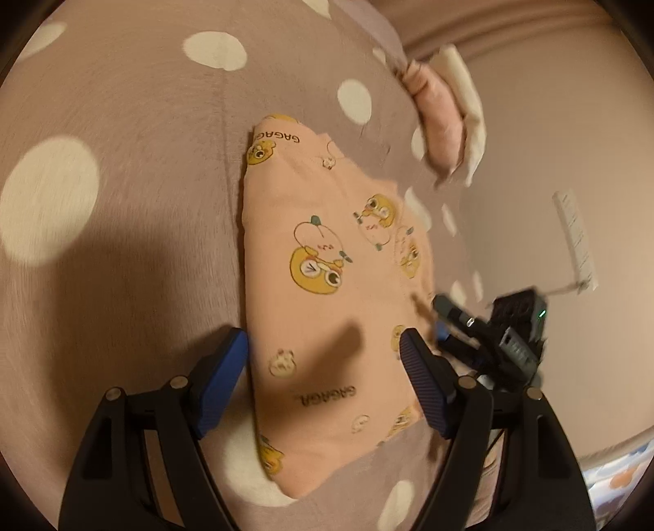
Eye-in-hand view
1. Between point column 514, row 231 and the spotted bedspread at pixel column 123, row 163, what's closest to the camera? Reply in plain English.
Looking at point column 514, row 231 and the spotted bedspread at pixel column 123, row 163, what sits nearer the lens is the spotted bedspread at pixel column 123, row 163.
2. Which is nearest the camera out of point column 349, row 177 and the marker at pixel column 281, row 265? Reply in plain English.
I can't see the marker here.
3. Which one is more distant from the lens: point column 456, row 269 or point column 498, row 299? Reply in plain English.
Out of point column 456, row 269 and point column 498, row 299, the one further from the camera is point column 456, row 269.
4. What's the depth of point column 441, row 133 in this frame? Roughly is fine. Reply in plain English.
Point column 441, row 133 sits 378 mm from the camera.
